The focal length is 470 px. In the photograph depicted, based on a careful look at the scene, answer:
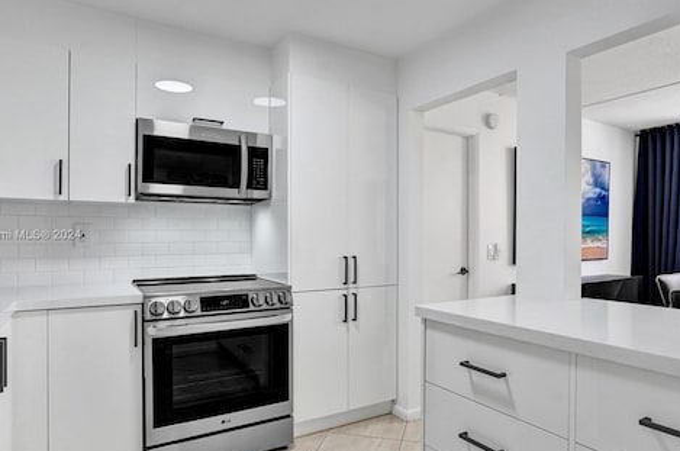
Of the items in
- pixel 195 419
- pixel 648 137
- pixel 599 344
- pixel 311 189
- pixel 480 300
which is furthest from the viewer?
pixel 648 137

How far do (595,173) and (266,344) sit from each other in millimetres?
4124

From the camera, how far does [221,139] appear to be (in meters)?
2.76

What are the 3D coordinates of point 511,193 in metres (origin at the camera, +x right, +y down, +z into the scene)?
(1.48, -0.27, 4.01)

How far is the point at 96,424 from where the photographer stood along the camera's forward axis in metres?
2.23

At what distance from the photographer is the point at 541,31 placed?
2193mm

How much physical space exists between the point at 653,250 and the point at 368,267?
155 inches

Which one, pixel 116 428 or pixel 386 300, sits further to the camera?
pixel 386 300

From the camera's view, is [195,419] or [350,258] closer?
[195,419]

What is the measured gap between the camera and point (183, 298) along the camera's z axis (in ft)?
7.81

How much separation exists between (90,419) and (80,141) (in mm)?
1378

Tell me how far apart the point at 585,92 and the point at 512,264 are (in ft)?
5.33

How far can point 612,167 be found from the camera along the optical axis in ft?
17.1

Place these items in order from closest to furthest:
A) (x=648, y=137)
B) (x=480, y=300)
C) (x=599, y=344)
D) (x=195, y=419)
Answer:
(x=599, y=344) < (x=480, y=300) < (x=195, y=419) < (x=648, y=137)

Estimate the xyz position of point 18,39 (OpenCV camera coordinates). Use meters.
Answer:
(-1.56, -0.90, 2.37)

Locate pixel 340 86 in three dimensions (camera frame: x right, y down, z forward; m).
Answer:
(0.00, -0.88, 2.99)

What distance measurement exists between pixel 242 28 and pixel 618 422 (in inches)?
104

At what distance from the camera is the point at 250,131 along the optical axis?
2958mm

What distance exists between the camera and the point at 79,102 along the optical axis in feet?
8.19

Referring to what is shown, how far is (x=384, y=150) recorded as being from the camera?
10.4 ft

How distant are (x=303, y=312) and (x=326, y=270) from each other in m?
0.29

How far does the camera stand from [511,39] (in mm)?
2365

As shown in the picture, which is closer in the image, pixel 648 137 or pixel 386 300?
pixel 386 300
